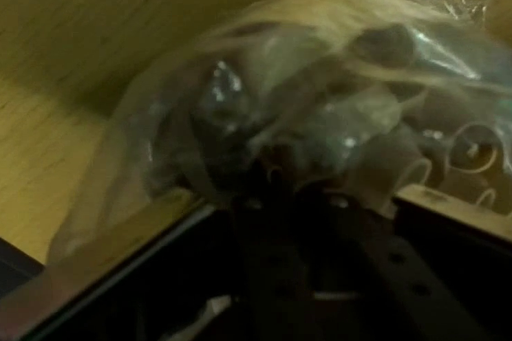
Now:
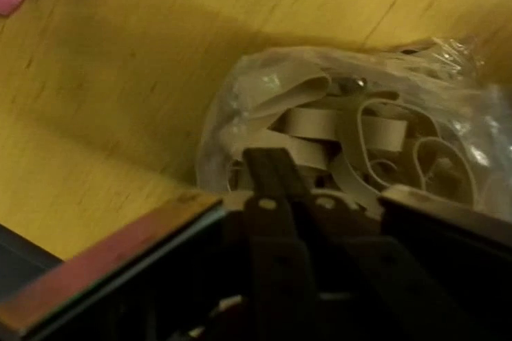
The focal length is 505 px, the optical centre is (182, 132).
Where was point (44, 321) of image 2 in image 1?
on the gripper
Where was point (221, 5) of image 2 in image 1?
out of view
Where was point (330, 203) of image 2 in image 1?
on the gripper
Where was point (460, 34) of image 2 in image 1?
out of view
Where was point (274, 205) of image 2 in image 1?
on the gripper
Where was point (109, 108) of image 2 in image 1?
out of view
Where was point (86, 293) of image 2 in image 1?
on the gripper
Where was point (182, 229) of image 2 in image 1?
on the gripper
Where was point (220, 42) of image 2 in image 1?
out of view
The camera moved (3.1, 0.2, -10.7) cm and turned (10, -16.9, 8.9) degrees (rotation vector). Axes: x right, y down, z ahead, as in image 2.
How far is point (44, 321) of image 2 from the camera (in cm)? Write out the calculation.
In image 1: it moves with the camera, so can't triangulate
Depth by eye ≈ 8.4 cm
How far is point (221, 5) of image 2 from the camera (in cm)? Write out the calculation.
In image 1: out of view, so can't triangulate
Depth by eye ≈ 35.0 cm
